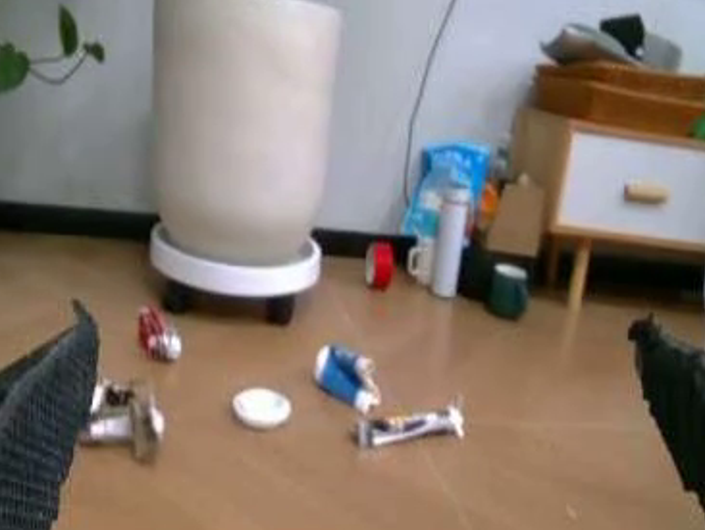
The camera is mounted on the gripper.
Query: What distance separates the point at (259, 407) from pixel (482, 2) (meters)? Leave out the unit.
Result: 1.21
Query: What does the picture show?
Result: It shows a gripper's view of a brown floor littered with crushed cans and other small items, with a large planter and a small cabinet by the wall.
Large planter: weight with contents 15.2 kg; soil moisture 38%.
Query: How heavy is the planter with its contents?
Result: The planter weighs 15.2 kg with its contents.
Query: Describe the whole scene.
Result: Several small items, including crushed cans, a small white round object and a shiny wrapper, lie scattered on a brown floor. Behind them, a large pale planter stands on a white wheeled base near the wall, with a white bottle, a dark green mug and a red roll to its right. A wooden cabinet with a white drawer is on the right, and dark gripper fingers show at both sides.
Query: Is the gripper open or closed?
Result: It is open.
